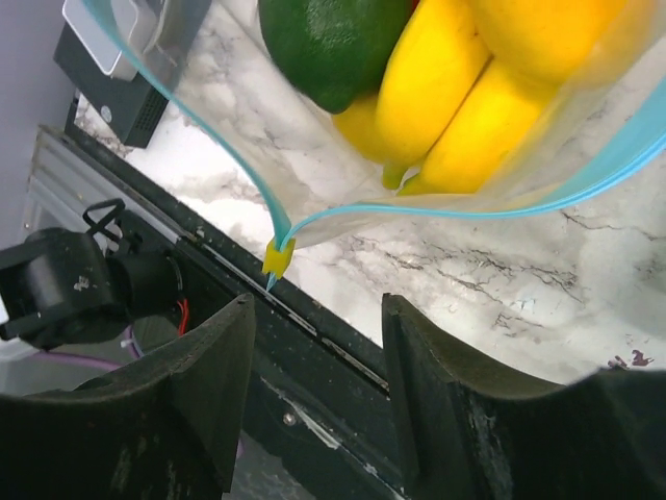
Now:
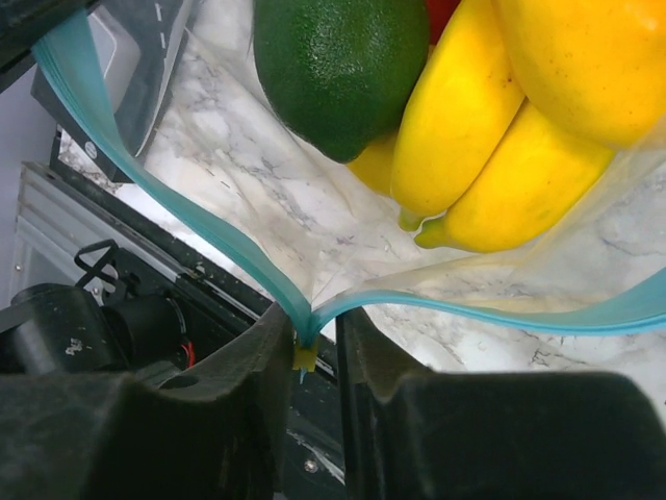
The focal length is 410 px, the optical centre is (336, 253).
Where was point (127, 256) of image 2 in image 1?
[132, 217]
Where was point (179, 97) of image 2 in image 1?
[193, 69]
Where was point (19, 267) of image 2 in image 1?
[28, 225]
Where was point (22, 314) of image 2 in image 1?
[35, 250]
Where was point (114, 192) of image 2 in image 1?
[125, 156]
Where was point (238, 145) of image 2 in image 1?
[244, 116]
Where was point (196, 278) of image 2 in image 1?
[195, 242]
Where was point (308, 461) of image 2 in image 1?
[287, 415]
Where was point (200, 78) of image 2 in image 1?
[213, 53]
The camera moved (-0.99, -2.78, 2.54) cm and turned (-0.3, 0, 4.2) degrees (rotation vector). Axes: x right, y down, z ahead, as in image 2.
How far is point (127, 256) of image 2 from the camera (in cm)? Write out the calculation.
In image 1: (132, 217)
Lens distortion: small
With the camera's turn undone = (132, 217) rotated by (0.3, 0, -4.2) degrees = (130, 230)
Parallax in y = 230 - 256 = -26 px
Pixels from centre = 230 - 253 = -23 px
Depth = (focal length × move down - pixels from centre × move ahead) / parallax = (410 × (-2.78) - (-23) × 2.54) / (-26) = (-1139.8 - (-58.42)) / (-26) = -1081.38 / (-26) = 41.6 cm
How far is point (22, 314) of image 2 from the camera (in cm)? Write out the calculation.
In image 1: (35, 250)
Lens distortion: small
With the camera's turn undone = (35, 250) rotated by (0.3, 0, -4.2) degrees = (36, 270)
Parallax in y = 270 - 314 = -44 px
Pixels from centre = 270 - 253 = 17 px
Depth = (focal length × move down - pixels from centre × move ahead) / parallax = (410 × (-2.78) - 17 × 2.54) / (-44) = (-1139.8 - 43.18) / (-44) = -1182.98 / (-44) = 26.9 cm
